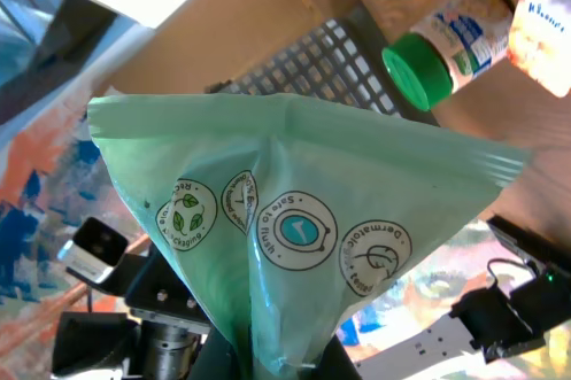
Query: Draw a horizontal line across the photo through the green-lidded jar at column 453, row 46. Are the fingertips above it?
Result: No
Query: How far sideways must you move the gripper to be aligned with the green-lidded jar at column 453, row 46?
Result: Right: 14.7 cm
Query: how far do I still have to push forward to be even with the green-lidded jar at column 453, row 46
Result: Roughly 24.1 cm
